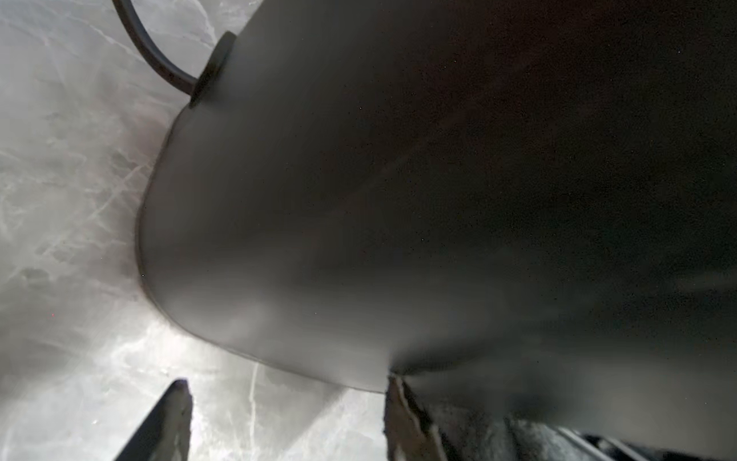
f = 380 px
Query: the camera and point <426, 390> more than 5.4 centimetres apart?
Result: yep
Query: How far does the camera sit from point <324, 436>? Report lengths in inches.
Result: roughly 8.2 inches
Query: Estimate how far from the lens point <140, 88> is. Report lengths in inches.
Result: roughly 5.9 inches
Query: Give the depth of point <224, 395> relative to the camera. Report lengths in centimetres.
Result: roughly 16.9 centimetres
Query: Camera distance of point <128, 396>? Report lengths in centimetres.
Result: roughly 14.0 centimetres
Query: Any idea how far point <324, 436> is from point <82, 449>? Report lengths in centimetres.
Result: roughly 11.4 centimetres
